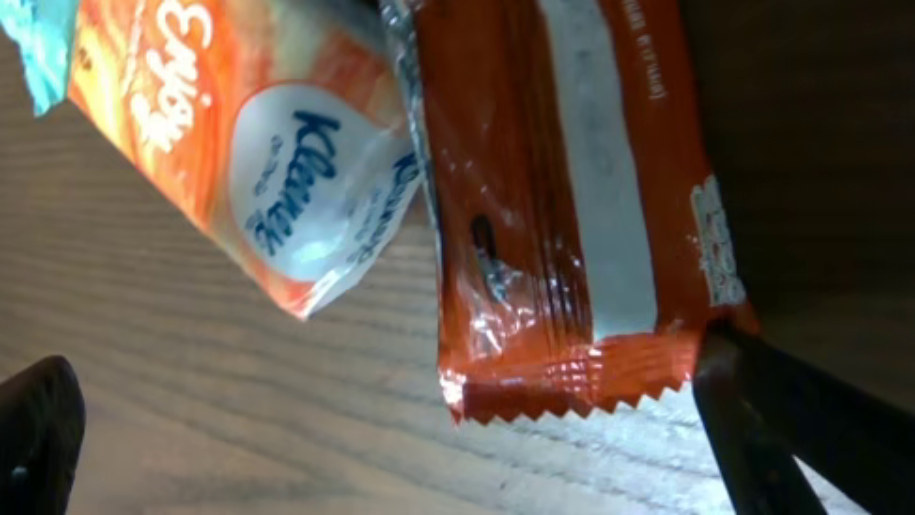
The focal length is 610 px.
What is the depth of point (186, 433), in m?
0.178
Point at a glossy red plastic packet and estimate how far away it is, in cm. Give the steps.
Location: (532, 19)
Opposite edges: (415, 136), (693, 89)
Span in the image = √((693 - 415)² + (136 - 89)²) = 282 px
Actual span ≈ 3.9 cm
Distance from the camera = focal length · actual span / span in the image = 610 · 3.9 / 282 = 8.4 cm
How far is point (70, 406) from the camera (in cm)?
9.3
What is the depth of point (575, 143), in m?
0.081
